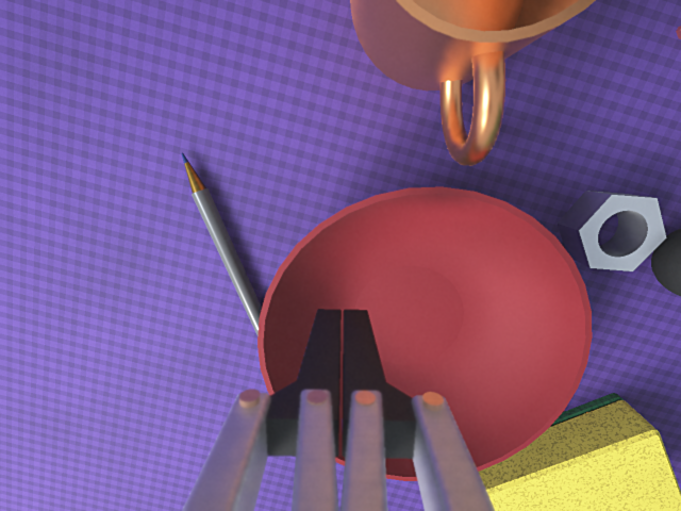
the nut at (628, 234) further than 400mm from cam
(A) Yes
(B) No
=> B
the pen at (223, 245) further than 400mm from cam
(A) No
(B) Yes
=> A
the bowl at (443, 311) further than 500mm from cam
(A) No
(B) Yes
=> A
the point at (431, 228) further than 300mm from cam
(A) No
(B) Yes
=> A
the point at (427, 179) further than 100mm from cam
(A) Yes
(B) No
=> A
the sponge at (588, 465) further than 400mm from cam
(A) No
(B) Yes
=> A
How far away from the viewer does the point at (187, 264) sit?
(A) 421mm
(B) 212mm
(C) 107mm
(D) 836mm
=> B
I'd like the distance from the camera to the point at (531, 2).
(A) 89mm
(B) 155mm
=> B
